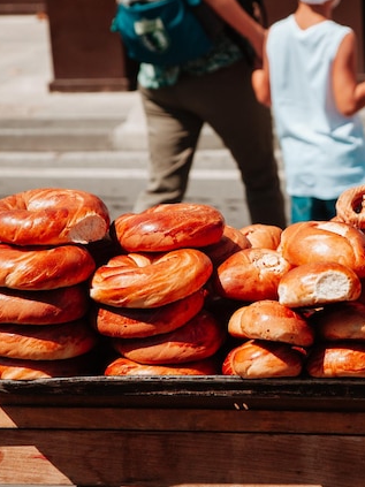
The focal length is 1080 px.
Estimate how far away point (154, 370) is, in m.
2.79
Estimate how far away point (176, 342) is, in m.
2.79
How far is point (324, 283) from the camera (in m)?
2.64
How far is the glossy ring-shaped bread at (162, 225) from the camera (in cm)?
287.7
